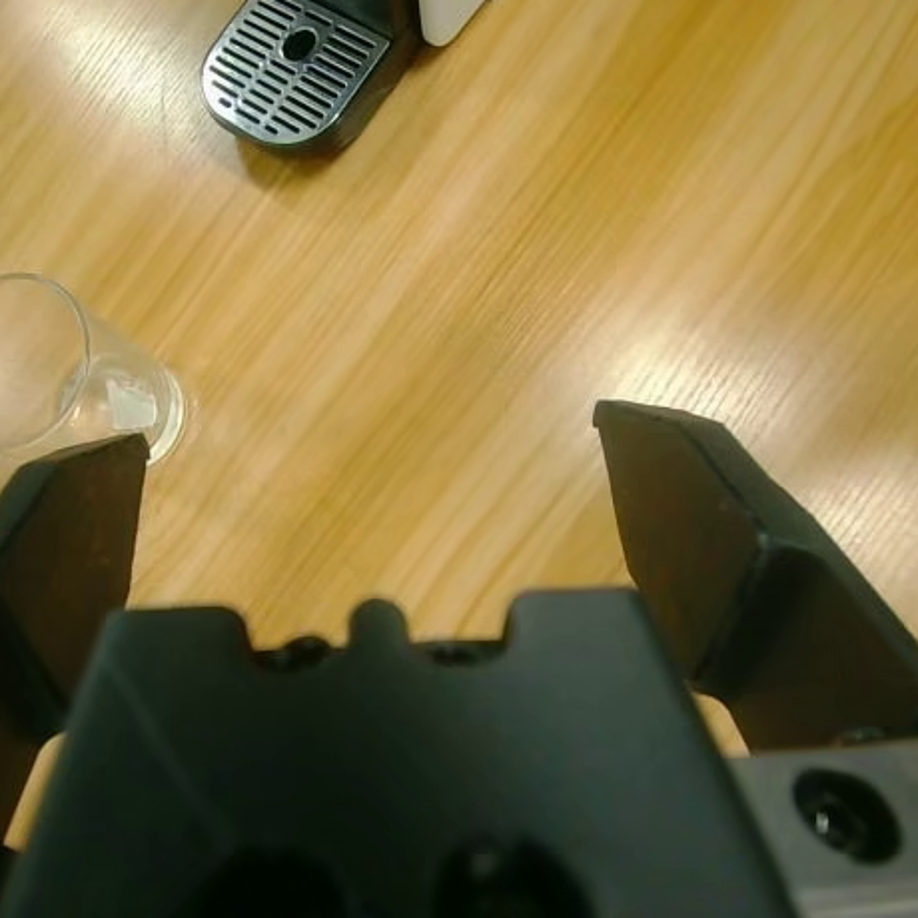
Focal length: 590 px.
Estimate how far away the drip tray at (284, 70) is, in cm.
30.5
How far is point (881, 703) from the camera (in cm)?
6.2
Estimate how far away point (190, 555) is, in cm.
29.4
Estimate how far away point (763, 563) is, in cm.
7.3
